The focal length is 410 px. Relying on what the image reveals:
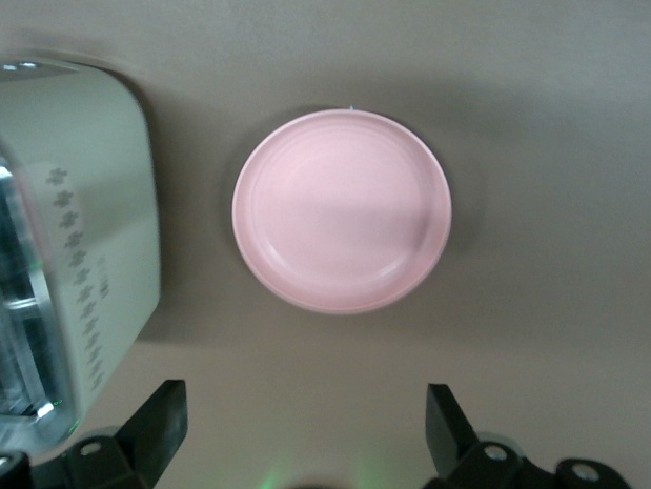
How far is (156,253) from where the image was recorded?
1.278 feet

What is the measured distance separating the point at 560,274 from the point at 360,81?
282 millimetres

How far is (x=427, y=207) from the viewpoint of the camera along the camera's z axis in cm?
37.9

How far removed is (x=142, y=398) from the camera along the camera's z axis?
50.1cm

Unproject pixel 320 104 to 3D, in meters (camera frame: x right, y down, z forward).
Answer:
(-0.004, -0.119, 0.347)

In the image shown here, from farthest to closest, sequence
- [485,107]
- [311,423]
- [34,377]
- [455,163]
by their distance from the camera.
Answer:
[311,423] > [455,163] > [485,107] > [34,377]

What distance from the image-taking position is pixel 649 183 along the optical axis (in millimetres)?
370

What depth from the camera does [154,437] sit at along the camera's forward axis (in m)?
0.124

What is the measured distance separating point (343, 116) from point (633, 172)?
0.271 meters

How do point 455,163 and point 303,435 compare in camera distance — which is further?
point 303,435

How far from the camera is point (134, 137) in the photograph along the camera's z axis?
1.073 ft

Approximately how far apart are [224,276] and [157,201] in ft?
0.322

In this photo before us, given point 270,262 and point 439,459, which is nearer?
point 439,459

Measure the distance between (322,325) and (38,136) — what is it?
310 mm

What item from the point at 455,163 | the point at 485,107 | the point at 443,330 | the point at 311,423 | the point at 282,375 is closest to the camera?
the point at 485,107

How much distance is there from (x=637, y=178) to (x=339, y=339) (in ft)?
1.089

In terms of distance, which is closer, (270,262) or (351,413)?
(270,262)

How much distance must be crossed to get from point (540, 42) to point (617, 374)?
1.284 ft

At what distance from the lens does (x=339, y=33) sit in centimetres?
32.3

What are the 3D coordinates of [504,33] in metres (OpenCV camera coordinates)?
(0.141, -0.167, 0.320)

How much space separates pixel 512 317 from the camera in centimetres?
43.9

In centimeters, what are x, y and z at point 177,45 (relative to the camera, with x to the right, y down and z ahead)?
(-11.9, -15.9, 32.8)

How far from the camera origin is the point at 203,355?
470 mm
